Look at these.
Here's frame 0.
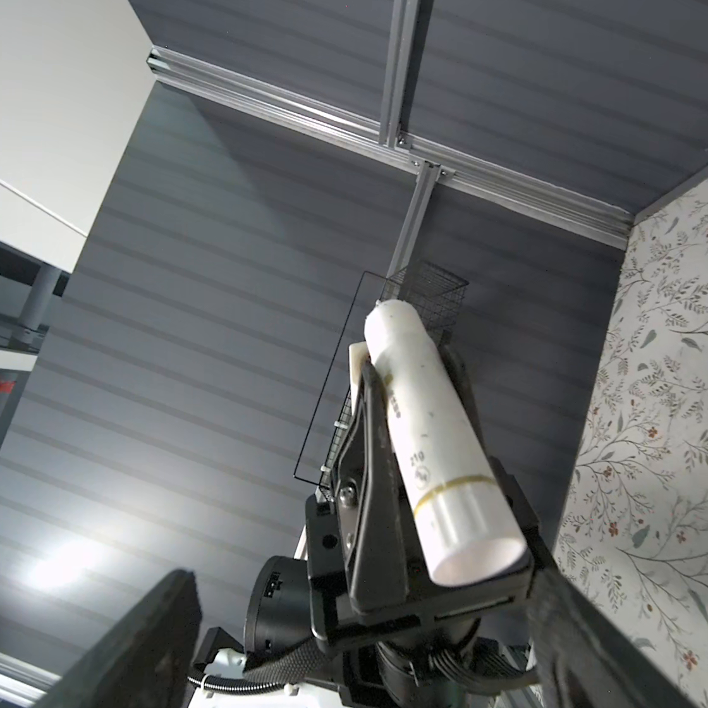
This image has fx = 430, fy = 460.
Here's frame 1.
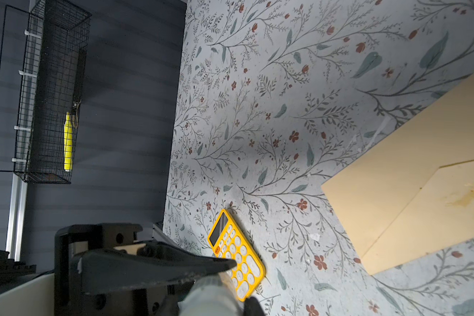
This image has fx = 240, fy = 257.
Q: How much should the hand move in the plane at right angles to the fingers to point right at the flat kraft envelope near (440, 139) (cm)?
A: 21.5 right, then 1.1 up
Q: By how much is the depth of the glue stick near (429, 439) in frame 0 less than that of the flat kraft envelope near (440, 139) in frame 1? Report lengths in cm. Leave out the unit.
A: 10.6
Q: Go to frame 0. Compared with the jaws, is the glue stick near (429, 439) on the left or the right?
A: right
